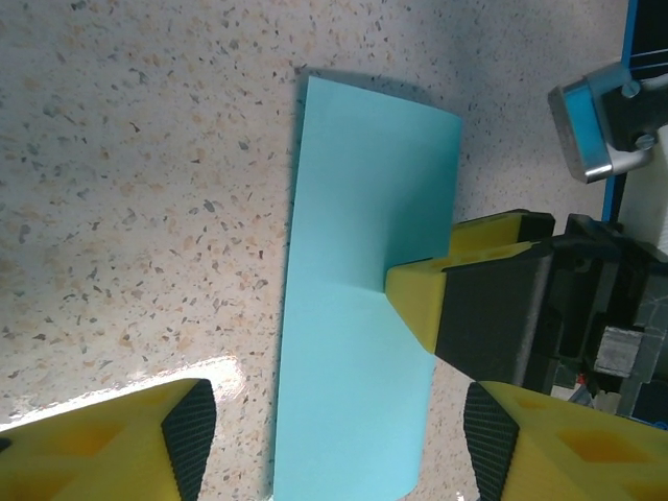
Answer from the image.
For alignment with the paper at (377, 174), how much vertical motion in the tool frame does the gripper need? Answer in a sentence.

The up/down move of the end effector in its own frame that lines it up with the paper at (377, 174) is 1.7 centimetres up.

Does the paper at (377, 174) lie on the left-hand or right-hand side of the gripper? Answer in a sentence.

In the photo, the paper at (377, 174) is found to the right of the gripper.

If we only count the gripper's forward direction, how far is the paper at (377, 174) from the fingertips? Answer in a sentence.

Ignoring sideways offset, the paper at (377, 174) is ahead of the fingertips along the gripper's axis by 11.9 centimetres.

